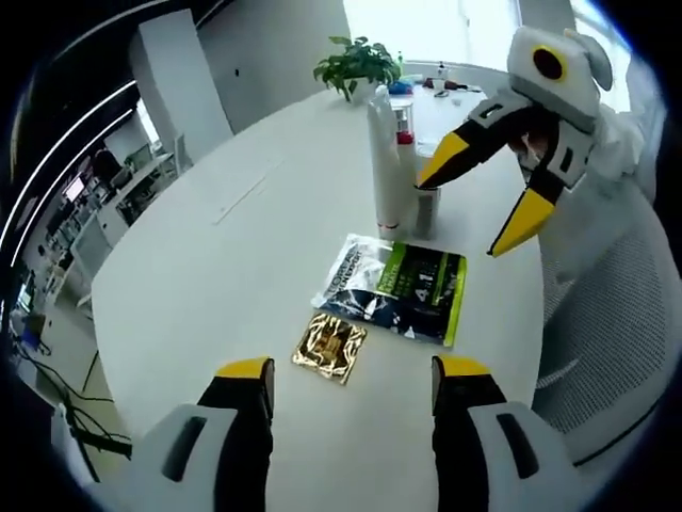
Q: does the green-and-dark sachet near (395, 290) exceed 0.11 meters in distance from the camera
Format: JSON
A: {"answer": true}
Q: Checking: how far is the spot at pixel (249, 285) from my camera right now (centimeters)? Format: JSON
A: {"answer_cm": 29.3}
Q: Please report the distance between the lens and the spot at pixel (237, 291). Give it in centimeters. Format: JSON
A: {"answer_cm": 29.0}
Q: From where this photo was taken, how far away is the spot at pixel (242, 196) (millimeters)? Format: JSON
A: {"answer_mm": 460}
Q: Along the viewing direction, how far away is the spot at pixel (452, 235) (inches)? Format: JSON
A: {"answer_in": 11.2}
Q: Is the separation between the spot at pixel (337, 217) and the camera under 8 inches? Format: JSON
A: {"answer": false}
